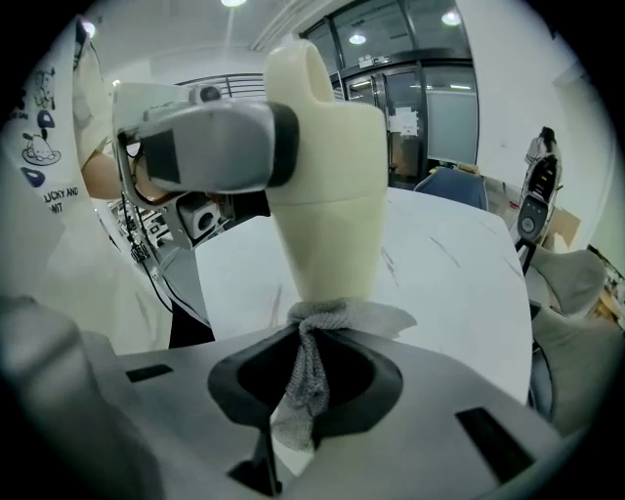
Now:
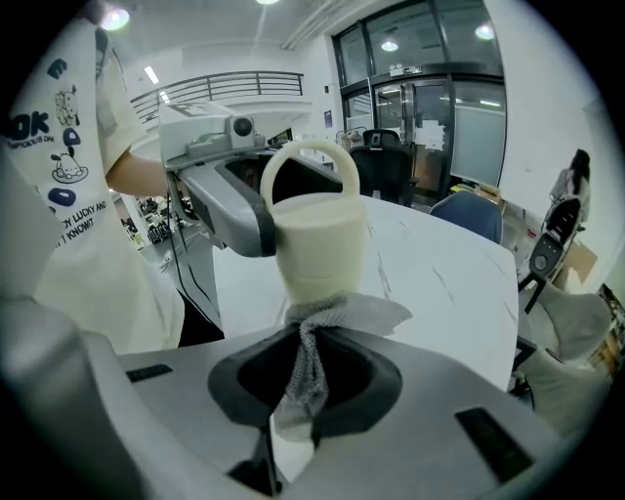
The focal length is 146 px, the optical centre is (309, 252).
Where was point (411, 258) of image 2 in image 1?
[407, 231]
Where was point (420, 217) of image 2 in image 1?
[407, 194]
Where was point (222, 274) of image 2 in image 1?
[207, 276]
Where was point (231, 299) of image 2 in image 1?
[219, 300]
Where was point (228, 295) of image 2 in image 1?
[215, 297]
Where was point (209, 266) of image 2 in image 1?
[197, 278]
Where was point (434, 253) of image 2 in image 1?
[428, 224]
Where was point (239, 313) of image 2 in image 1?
[229, 315]
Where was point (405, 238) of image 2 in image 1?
[397, 214]
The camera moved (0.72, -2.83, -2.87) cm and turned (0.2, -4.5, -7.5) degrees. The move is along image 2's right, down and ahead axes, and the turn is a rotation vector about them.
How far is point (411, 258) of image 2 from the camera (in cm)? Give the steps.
Match in image 1: (407, 231)
Lens distortion: too large to triangulate
Depth ~ 29.7 cm
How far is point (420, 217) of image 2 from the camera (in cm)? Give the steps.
Match in image 1: (407, 194)
Lens distortion: too large to triangulate
Depth ~ 45.2 cm
